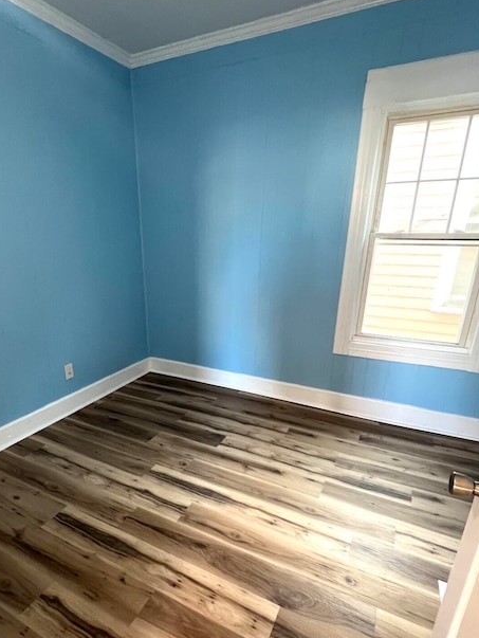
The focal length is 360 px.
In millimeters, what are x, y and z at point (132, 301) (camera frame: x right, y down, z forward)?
(-1010, -143, 3328)

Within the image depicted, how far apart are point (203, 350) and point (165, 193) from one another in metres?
1.41

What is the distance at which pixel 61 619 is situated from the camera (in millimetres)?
1174

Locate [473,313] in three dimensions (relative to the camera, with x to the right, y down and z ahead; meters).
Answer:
(1.47, -0.01, 2.45)

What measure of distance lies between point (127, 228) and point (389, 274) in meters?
2.19

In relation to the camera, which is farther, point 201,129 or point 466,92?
point 201,129

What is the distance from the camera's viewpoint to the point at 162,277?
133 inches

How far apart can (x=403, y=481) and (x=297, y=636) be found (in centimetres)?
116

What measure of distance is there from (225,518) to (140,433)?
1009 mm

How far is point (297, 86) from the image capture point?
104 inches

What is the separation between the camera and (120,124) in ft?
9.92

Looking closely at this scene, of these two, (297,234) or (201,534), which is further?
(297,234)

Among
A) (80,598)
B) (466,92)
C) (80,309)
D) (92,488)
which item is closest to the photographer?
(80,598)

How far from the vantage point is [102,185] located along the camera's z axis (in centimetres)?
288

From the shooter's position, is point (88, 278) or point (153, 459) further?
point (88, 278)

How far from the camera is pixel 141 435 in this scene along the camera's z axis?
95.7 inches

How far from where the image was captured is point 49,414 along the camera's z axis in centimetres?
252

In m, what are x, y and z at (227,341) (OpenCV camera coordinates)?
(-0.12, 0.22, 3.20)

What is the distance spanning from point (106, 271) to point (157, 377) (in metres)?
1.13

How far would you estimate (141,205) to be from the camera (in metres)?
3.29

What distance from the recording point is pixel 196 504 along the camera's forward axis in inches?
70.7

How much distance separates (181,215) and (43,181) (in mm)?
1096

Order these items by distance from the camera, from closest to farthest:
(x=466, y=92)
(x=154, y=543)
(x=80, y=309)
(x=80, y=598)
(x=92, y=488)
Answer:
(x=80, y=598) → (x=154, y=543) → (x=92, y=488) → (x=466, y=92) → (x=80, y=309)
